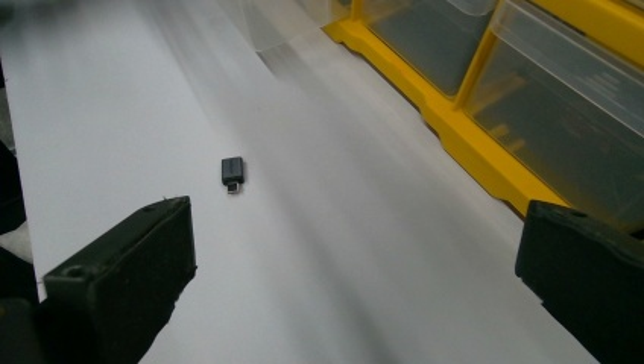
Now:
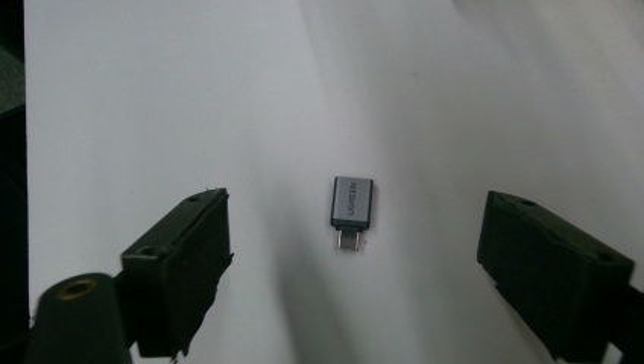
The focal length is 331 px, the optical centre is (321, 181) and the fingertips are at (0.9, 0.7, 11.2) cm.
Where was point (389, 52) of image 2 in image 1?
[243, 100]
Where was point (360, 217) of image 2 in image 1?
[237, 174]
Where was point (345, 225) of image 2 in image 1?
[229, 180]
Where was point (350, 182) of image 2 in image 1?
[229, 160]
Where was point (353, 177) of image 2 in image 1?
[230, 158]
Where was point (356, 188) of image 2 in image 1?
[233, 162]
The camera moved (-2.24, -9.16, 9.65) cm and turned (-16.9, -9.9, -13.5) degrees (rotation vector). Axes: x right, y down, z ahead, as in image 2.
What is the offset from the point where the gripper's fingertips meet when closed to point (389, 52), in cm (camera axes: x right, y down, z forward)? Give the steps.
In image 1: (243, 100)
Lens distortion: small
Corrected for the turn = (243, 100) rotated by (16.9, 9.9, 13.5) degrees = (331, -23)
Shift in y = -23 - 52 = -75 px
Pixels from centre = -23 - 181 = -204 px
Depth = (focal length × move down - pixels from centre × move ahead) / shift = (331 × (-9.16) - (-204) × 9.65) / (-75) = (-3031.96 - (-1968.6)) / (-75) = -1063.36 / (-75) = 14.2 cm
Right of the camera = (x - centre x) × depth / focal length = (389 - 321) × 14.2 / 331 = 2.9 cm
Down from the camera = (y - centre y) × depth / focal length = (52 - 181) × 14.2 / 331 = -5.5 cm
From the fingertips = (right, down, depth) - fingertips = (2.9, -5.5, 14.2) - (0.9, 0.7, 11.2) = (2.0, -6.2, 3.0) cm
If I closed now, would that point be between the fingertips? no
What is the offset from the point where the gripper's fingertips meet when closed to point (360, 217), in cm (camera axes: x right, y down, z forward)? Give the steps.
In image 1: (237, 174)
Lens distortion: small
Corrected for the turn = (237, 174) rotated by (16.9, 9.9, 13.5) degrees = (308, 61)
Shift in y = 61 - 217 = -156 px
Pixels from centre = 61 - 181 = -120 px
Depth = (focal length × move down - pixels from centre × move ahead) / shift = (331 × (-9.16) - (-120) × 9.65) / (-156) = (-3031.96 - (-1158)) / (-156) = -1873.96 / (-156) = 12.0 cm
Right of the camera = (x - centre x) × depth / focal length = (360 - 321) × 12.0 / 331 = 1.4 cm
Down from the camera = (y - centre y) × depth / focal length = (217 - 181) × 12.0 / 331 = 1.3 cm
From the fingertips = (right, down, depth) - fingertips = (1.4, 1.3, 12.0) - (0.9, 0.7, 11.2) = (0.5, 0.6, 0.8) cm
If I closed now, would that point be between the fingertips? maybe
